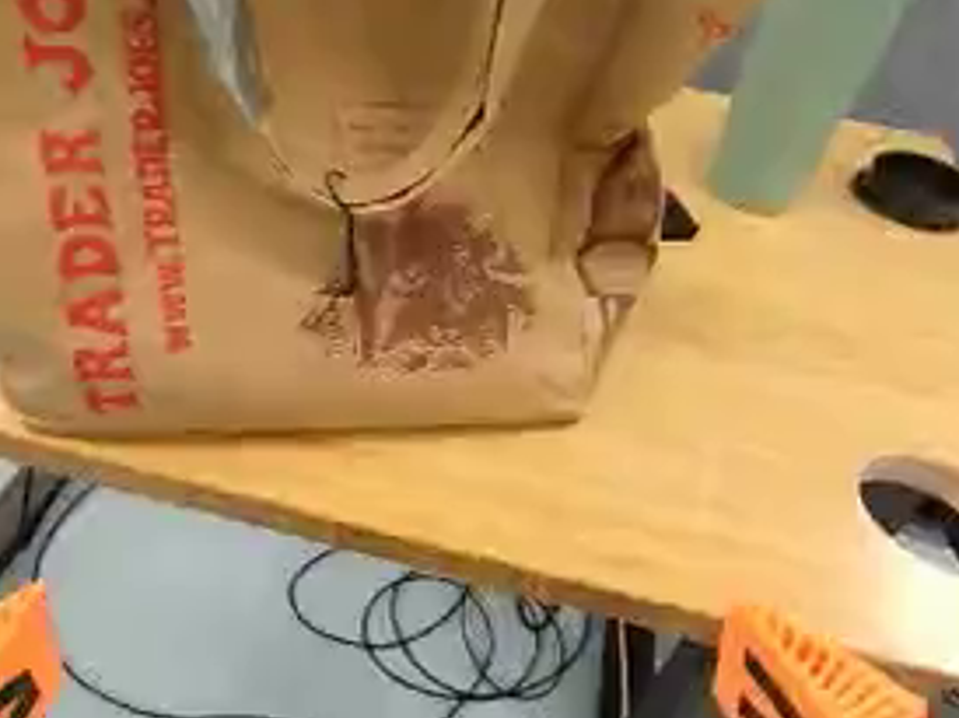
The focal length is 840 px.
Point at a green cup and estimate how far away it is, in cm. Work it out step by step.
Position in the image: (824, 33)
Opposite edges: (751, 44), (852, 99)
Size in the image = √((852 − 751)² + (99 − 44)²) = 115 px
Real size ≈ 7.7 cm
Distance = focal length × real size ÷ size in the image = 840 × 7.7 ÷ 115 = 56.2 cm
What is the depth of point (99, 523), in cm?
120.6
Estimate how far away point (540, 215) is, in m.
0.413
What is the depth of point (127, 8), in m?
0.322
